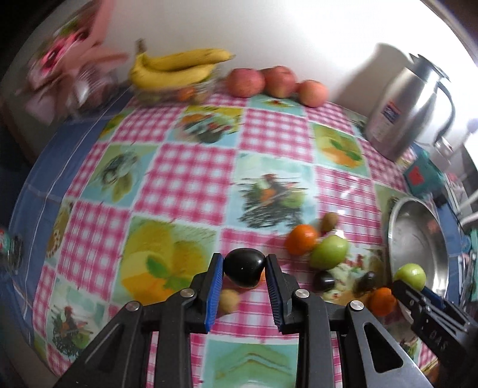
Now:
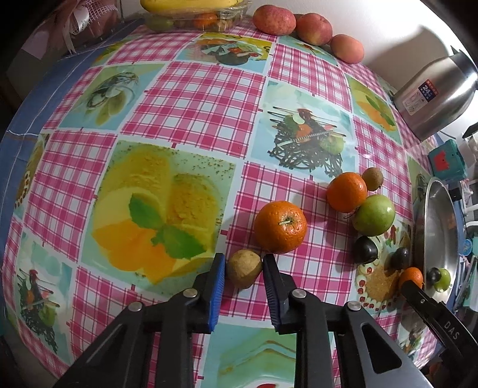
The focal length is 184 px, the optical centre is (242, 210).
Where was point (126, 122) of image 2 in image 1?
[136, 201]
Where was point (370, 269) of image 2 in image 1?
[335, 294]
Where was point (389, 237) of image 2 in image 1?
[354, 265]
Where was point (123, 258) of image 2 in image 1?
[144, 298]
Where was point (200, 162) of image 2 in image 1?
[191, 231]
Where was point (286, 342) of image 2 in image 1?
[265, 354]
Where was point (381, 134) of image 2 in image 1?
[344, 174]
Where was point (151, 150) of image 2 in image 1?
[157, 224]
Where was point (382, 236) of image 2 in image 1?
[346, 266]
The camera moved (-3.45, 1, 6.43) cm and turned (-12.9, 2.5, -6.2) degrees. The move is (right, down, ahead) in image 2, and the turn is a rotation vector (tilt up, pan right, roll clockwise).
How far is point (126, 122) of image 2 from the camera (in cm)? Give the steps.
Match in image 1: (136, 201)
Lens distortion: too large to triangulate
Estimated depth: about 13.9 cm
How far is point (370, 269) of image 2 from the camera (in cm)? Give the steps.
Match in image 1: (335, 294)
Lens distortion: too large to triangulate
Estimated depth: about 14.9 cm
